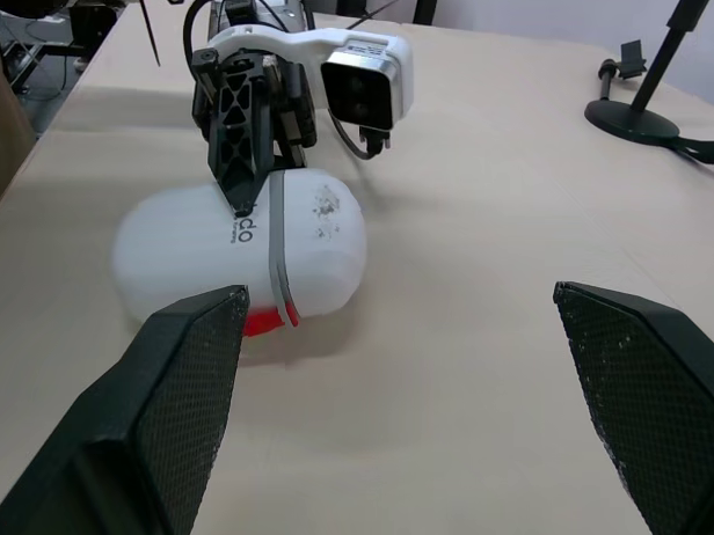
Find the depth of point (662, 343). In millimetres, please.
67 millimeters
Estimate how far from the lens point (255, 121) is. In millimetres, please.
205 millimeters
Does point (217, 219) sit beyond the 80 millimeters mark from the camera? (yes/no)
yes
From this vantage point, how far off is point (378, 95), in millimetres?
240 millimeters
